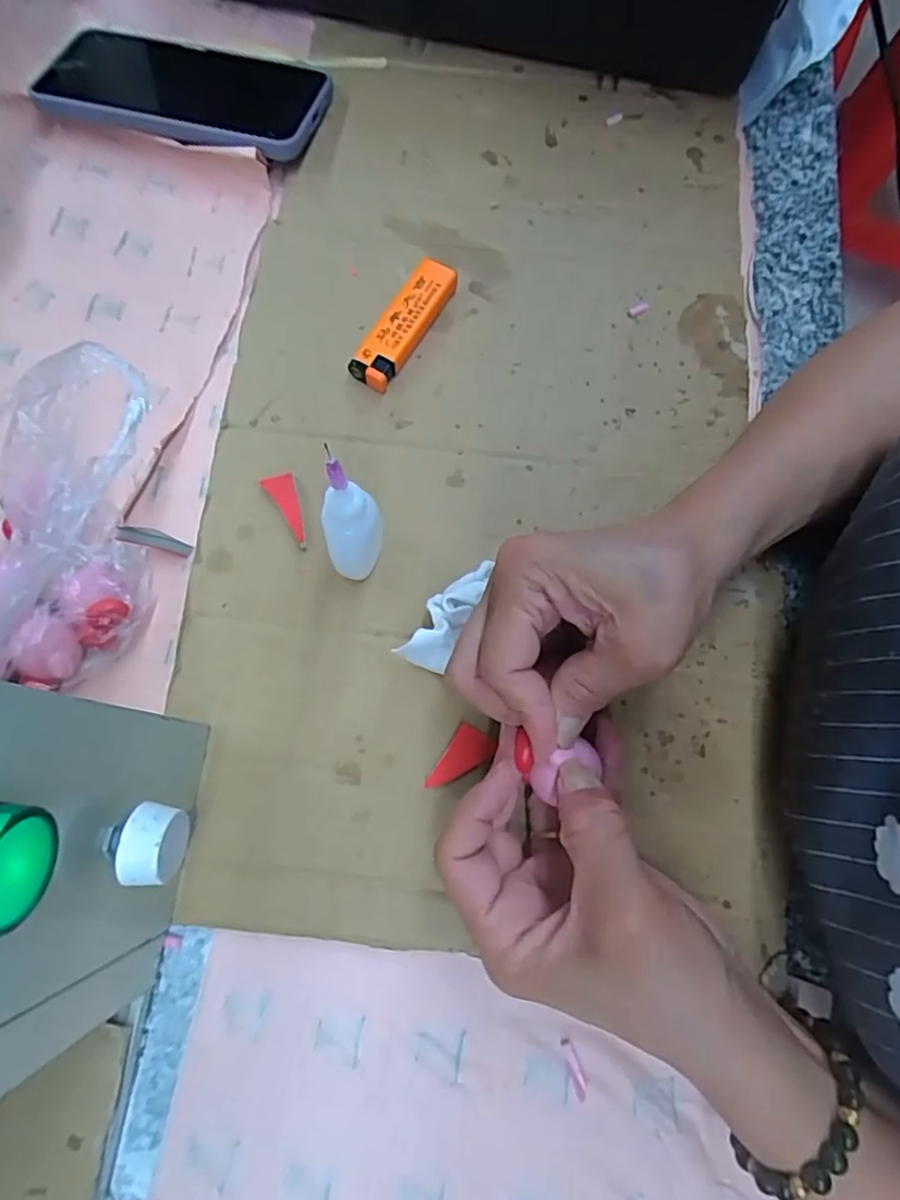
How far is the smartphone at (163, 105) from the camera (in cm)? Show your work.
Edge pixels: (51, 63), (322, 121)
Real size parallel to the image plane ~ 16.3 cm
Size in pixels = sqrt((322 - 51)**2 + (121 - 63)**2) = 277 px
Focal length ~ 620 px
Depth = focal length * real size / size in pixels = 620 * 16.3 / 277 = 36.5 cm
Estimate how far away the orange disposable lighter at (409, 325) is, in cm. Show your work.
Edge pixels: (447, 266), (361, 382)
Real size parallel to the image plane ~ 7.8 cm
Size in pixels = sqrt((447 - 361)**2 + (382 - 266)**2) = 144 px
Depth = focal length * real size / size in pixels = 620 * 7.8 / 144 = 33.6 cm
